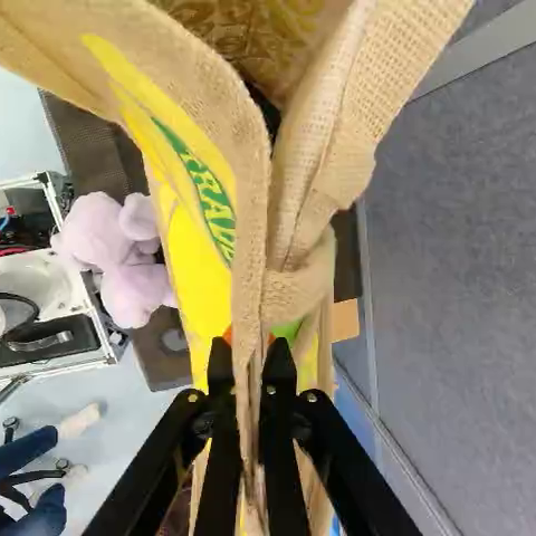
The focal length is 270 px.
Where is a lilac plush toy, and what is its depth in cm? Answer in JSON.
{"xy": [107, 237], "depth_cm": 44.1}
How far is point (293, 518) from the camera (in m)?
0.080
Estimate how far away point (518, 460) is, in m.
0.363
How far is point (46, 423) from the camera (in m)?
1.412
